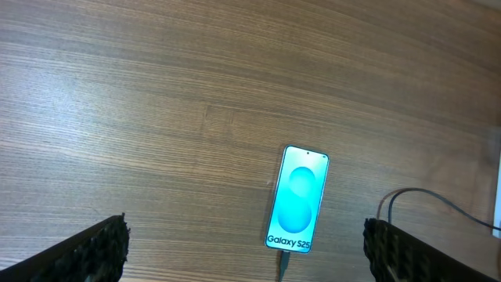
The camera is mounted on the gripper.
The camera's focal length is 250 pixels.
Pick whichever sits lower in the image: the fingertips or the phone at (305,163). The fingertips
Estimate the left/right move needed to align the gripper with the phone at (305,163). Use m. Right by 0.079 metres
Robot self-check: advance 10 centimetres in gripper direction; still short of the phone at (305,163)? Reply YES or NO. YES
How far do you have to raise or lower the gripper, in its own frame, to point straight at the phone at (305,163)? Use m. Down by 0.118 metres
